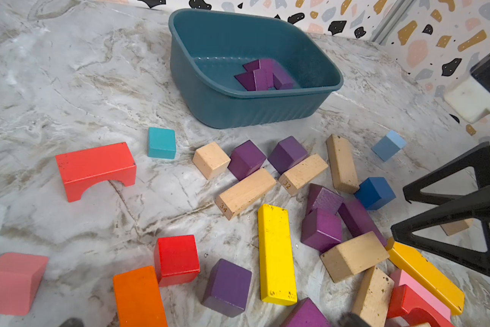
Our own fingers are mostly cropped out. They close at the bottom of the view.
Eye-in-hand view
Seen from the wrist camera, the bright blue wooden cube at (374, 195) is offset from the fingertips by 19.4 cm right.
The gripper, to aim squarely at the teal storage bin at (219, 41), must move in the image up.
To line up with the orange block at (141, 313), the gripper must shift left.
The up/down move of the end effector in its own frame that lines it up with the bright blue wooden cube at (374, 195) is 6.8 cm down.
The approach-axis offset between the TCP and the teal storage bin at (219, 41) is 38.0 cm.
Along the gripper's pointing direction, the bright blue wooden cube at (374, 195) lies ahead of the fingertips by 20.8 cm.
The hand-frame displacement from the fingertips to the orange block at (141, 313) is 4.9 cm left, 6.3 cm down and 5.2 cm forward.
